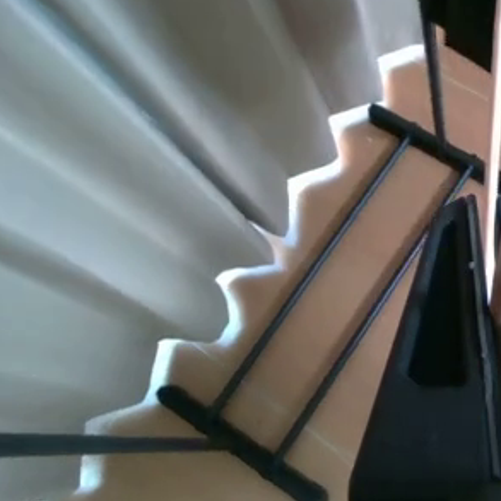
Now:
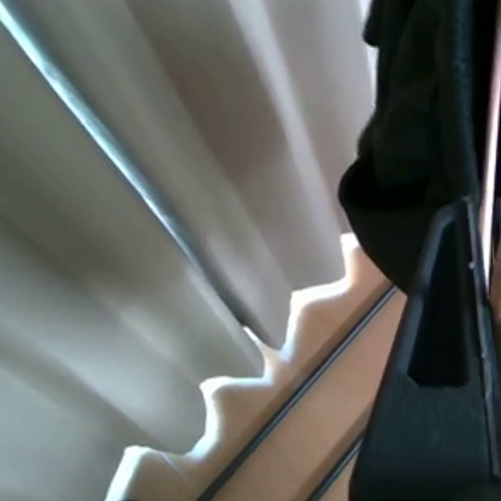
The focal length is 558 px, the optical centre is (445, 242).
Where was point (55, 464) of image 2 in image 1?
[98, 360]
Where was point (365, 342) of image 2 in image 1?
[367, 221]
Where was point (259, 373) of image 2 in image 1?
[269, 261]
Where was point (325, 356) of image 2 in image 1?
[331, 238]
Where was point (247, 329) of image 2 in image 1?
[252, 222]
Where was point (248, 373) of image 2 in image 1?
[260, 262]
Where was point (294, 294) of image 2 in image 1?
[290, 182]
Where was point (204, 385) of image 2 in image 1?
[219, 278]
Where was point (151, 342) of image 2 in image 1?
[162, 241]
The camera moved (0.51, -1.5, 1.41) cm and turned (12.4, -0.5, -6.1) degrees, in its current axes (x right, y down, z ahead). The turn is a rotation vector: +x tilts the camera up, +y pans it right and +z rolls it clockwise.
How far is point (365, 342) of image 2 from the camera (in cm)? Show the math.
In image 1: (367, 221)
Lens distortion: small
With the camera's turn undone = (367, 221) rotated by (-12.4, 0.5, 6.1) degrees = (367, 334)
Disparity in y = 334 − 342 = -8 px, too small to triangulate
Estimated depth ≈ 119.3 cm
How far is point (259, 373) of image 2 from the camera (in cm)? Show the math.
In image 1: (269, 261)
Lens distortion: small
With the camera's turn undone = (269, 261) rotated by (-12.4, 0.5, 6.1) degrees = (262, 365)
Disparity in y = 365 − 373 = -8 px, too small to triangulate
Estimated depth ≈ 113.0 cm
